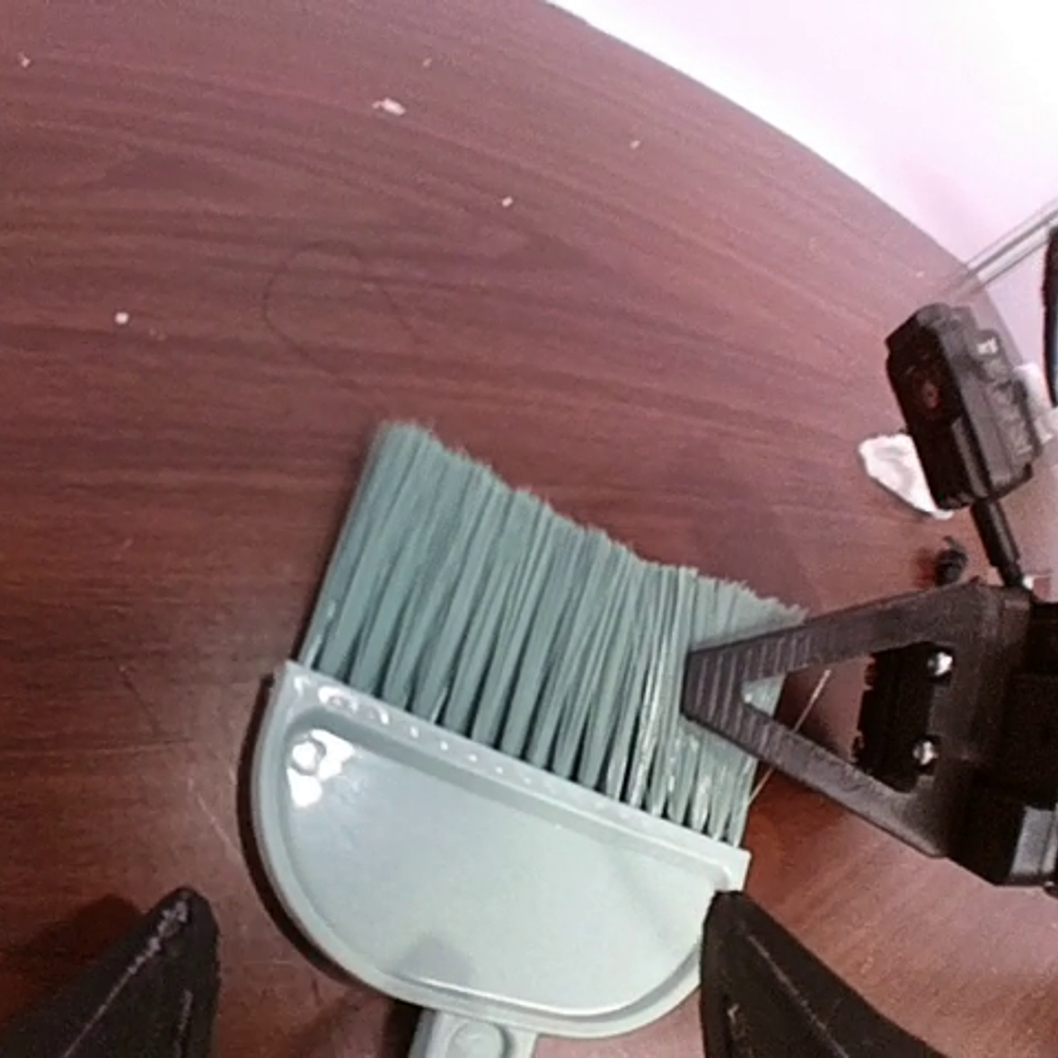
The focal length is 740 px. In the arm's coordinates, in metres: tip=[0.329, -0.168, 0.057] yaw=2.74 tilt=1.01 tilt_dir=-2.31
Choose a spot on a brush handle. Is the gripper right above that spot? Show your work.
Brush handle: at (444, 1034)
Going straight down, the gripper lands at: (360, 930)
Error right in the picture ≈ 0.018 m
Error up in the picture ≈ -0.022 m
Picture right, in the arm's axes = (cos(yaw), sin(yaw)) = (cos(2.74), sin(2.74)) = (-0.920, 0.391)
Picture up, in the arm's axes = (-sin(yaw), cos(yaw)) = (-0.391, -0.920)
Move = error right × picture right + error up × picture up = 0.018 × (-0.920, 0.391) + (-0.022) × (-0.391, -0.920) = (-0.008, 0.027) m
New position = tip + move = (0.329, -0.168) + (-0.008, 0.027) = (0.321, -0.141) m
Distance to move = √((-0.008)² + 0.027²) = 0.028 m
Lined up (within 0.02 m)? 0.028 ≥ 0.02, so no
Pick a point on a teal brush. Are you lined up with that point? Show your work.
Teal brush: at (483, 616)
Going straight down, the gripper lands at: (360, 930)
Error right in the picture ≈ 0.024 m
Error up in the picture ≈ 0.067 m
Picture right, in the arm's axes = (cos(yaw), sin(yaw)) = (cos(2.74), sin(2.74)) = (-0.920, 0.391)
Picture up, in the arm's axes = (-sin(yaw), cos(yaw)) = (-0.391, -0.920)
Move = error right × picture right + error up × picture up = 0.024 × (-0.920, 0.391) + 0.067 × (-0.391, -0.920) = (-0.048, -0.052) m
New position = tip + move = (0.329, -0.168) + (-0.048, -0.052) = (0.281, -0.220) m
Distance to move = √((-0.048)² + (-0.052)²) = 0.071 m
Lined up (within 0.02 m)? 0.071 ≥ 0.02, so no
